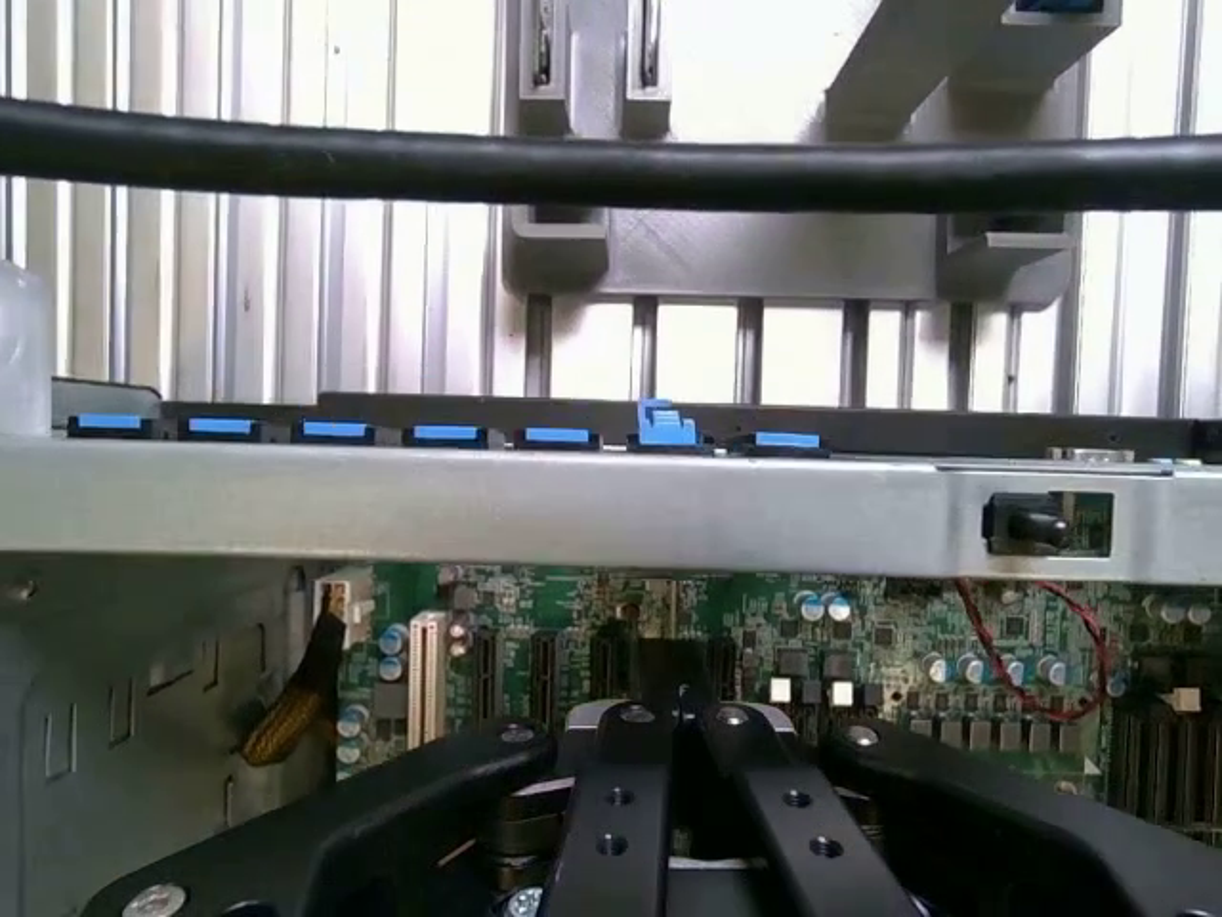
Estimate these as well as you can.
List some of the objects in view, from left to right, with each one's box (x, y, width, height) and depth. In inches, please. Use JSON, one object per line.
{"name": "blue plastic clip", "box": [74, 413, 71, 19], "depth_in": 5.3}
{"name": "blue plastic clip", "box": [187, 418, 69, 19], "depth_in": 5.3}
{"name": "blue plastic clip", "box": [302, 420, 67, 19], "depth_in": 5.3}
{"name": "green circuit board", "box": [336, 564, 880, 233], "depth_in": 10.4}
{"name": "blue plastic clip", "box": [412, 424, 69, 19], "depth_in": 5.4}
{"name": "gray plastic bracket", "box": [504, 206, 105, 86], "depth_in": 9.8}
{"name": "gray plastic bracket", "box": [510, 0, 63, 136], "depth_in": 9.8}
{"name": "blue plastic clip", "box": [523, 428, 69, 17], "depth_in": 5.3}
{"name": "gray plastic bracket", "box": [621, 0, 51, 139], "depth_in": 9.9}
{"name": "blue plastic clip", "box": [638, 399, 63, 48], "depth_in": 5.7}
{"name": "blue plastic clip", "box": [754, 432, 67, 17], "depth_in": 5.3}
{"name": "gray plastic bracket", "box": [825, 0, 187, 139], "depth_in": 8.8}
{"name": "gray plastic bracket", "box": [938, 220, 135, 88], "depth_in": 10.5}
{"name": "gray plastic bracket", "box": [953, 0, 170, 96], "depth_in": 9.8}

